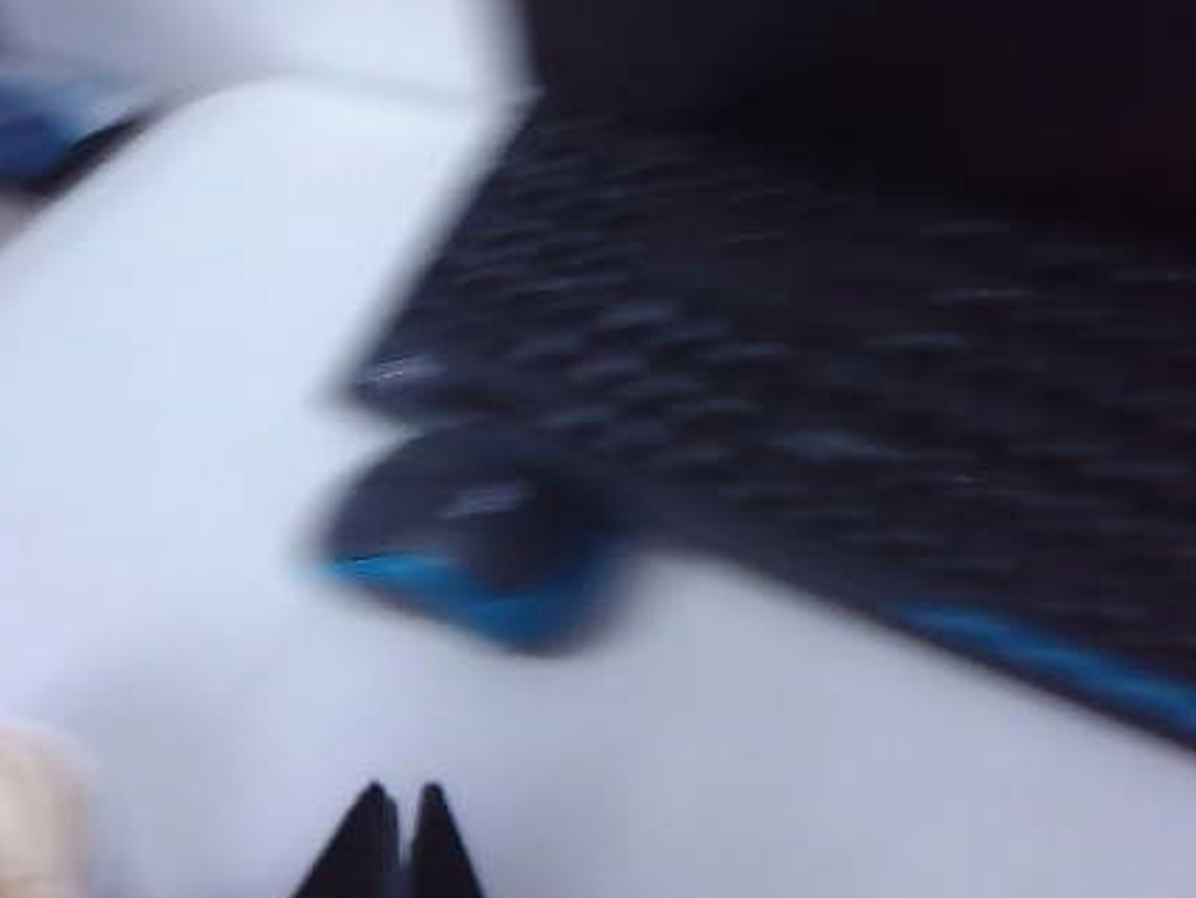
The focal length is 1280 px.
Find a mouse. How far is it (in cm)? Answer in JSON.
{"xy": [468, 527], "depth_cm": 36.5}
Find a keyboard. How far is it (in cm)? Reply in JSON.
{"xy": [1098, 457], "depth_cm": 33.9}
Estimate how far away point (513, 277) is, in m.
0.44
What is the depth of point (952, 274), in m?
0.38
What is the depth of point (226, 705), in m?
0.37
